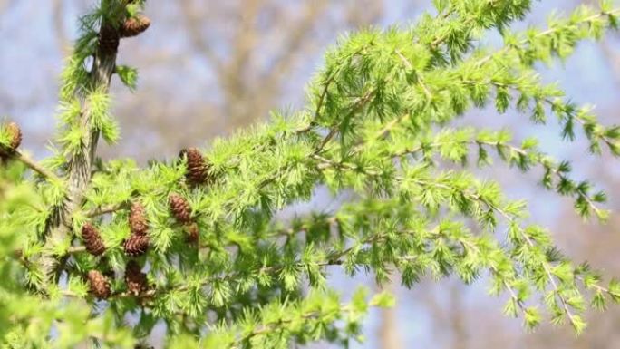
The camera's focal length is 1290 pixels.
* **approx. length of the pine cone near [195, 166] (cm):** 3.0
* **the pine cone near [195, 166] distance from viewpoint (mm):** 1056
